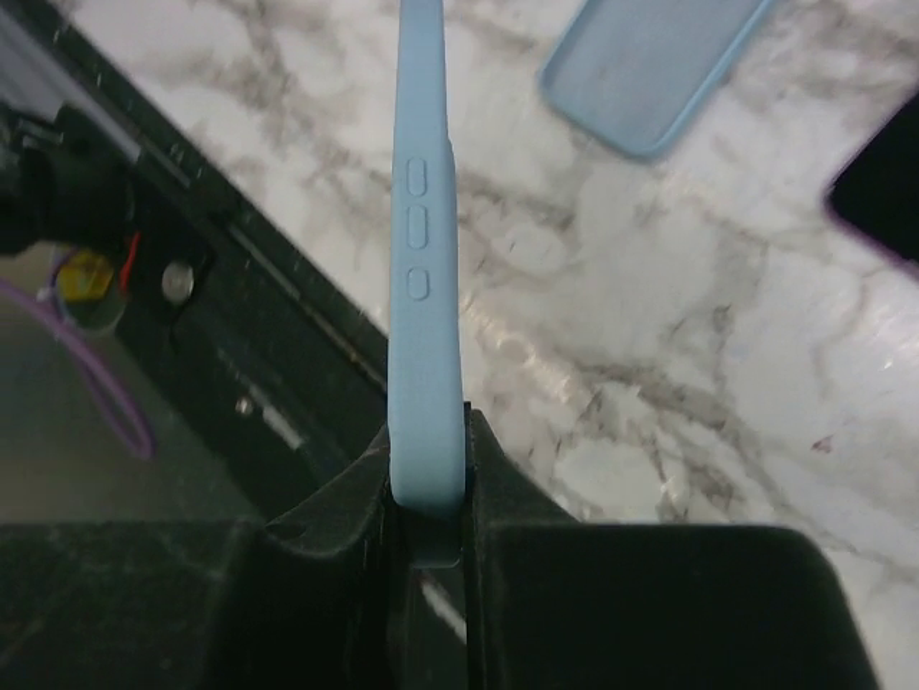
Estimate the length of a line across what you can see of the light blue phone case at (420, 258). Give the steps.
Real span ≈ 1.2 cm
Edges: (391, 258), (457, 258)
Apparent span = 457 - 391 = 66 px
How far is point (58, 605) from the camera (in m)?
0.031
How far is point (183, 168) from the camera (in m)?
0.399
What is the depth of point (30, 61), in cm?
45.8
